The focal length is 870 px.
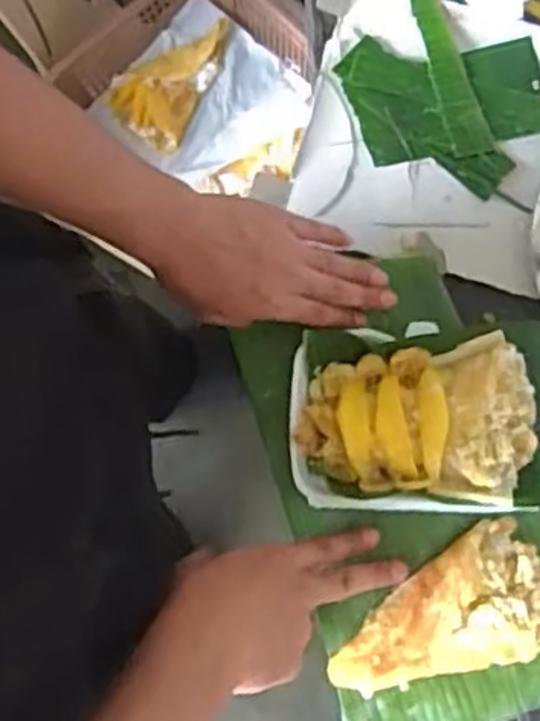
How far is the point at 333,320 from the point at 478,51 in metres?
0.237

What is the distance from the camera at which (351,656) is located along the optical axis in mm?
604

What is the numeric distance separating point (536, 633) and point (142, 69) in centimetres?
69.8

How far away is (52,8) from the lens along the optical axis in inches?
34.85

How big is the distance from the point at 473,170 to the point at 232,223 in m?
0.200

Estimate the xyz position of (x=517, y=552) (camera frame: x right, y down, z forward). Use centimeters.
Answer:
(16.6, 12.4, 60.1)

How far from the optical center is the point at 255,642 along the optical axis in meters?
0.513

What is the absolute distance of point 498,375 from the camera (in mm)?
579

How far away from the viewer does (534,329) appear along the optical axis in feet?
1.923

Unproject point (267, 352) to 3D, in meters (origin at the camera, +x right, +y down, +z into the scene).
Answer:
(-0.001, -0.009, 0.637)

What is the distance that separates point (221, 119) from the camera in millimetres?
960

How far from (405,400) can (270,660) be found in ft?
0.577

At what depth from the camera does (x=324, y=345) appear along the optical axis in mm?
612

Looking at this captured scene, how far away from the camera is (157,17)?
3.103 ft

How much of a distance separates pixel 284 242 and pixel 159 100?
45.9 cm

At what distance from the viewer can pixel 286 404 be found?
62.0cm

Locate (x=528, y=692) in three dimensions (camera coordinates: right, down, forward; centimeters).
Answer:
(16.9, 20.9, 59.9)

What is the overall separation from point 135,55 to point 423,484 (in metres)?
0.625
